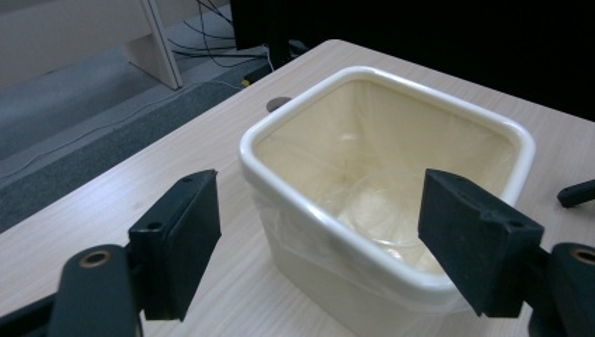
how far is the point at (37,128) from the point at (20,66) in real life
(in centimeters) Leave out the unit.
43.6

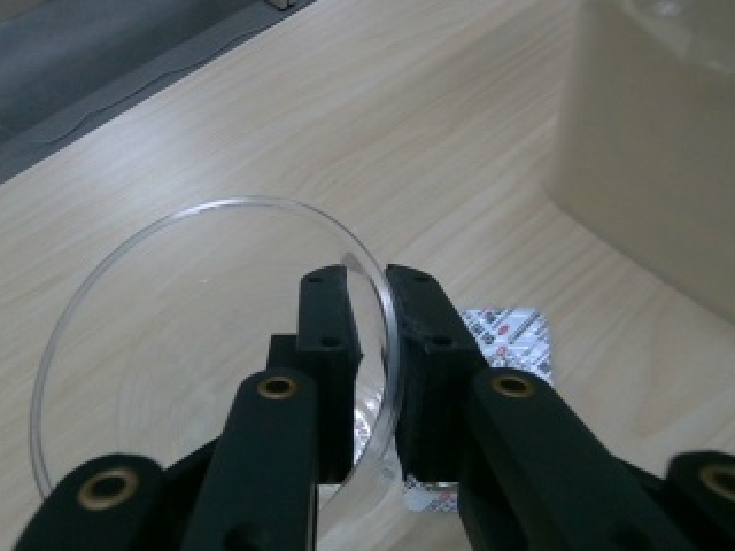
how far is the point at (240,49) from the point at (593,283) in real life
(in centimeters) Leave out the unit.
29.8

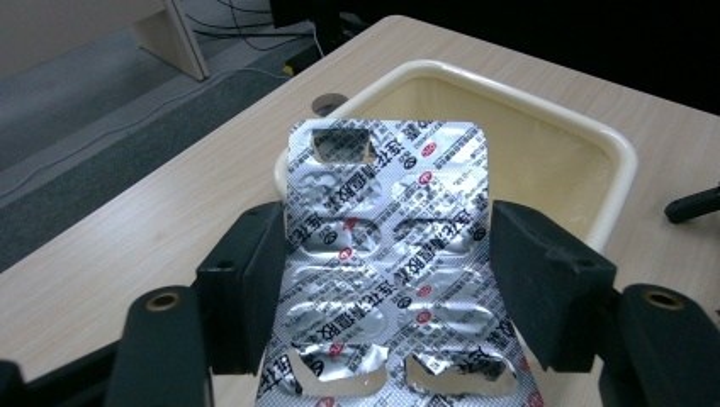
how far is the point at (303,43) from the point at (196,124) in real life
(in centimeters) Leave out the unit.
68.5

